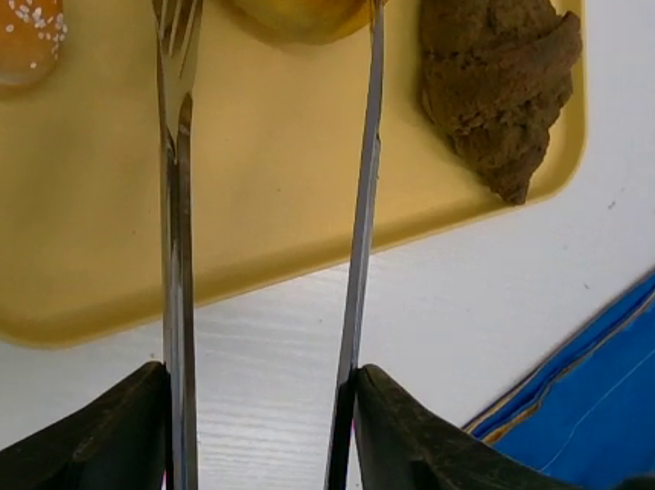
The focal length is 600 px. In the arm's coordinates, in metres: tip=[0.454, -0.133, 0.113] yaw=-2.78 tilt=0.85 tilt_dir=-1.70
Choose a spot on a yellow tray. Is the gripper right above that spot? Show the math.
Yellow tray: at (35, 187)
Spot straight below the gripper: (160, 313)
Error right in the image ≈ -0.041 m
Error up in the image ≈ 0.048 m
Image right, in the arm's axes = (cos(yaw), sin(yaw)) = (cos(-2.78), sin(-2.78)) = (-0.935, -0.354)
Image up, in the arm's axes = (-sin(yaw), cos(yaw)) = (0.354, -0.935)
Move = error right · image right + error up · image up = -0.041 · (-0.935, -0.354) + 0.048 · (0.354, -0.935) = (0.055, -0.030) m
Target = tip + move = (0.454, -0.133) + (0.055, -0.030) = (0.509, -0.163) m
Length of the move = √(0.055² + (-0.030)²) = 0.063 m
Lined up (within 0.02 m)? 0.063 ≥ 0.02, so no
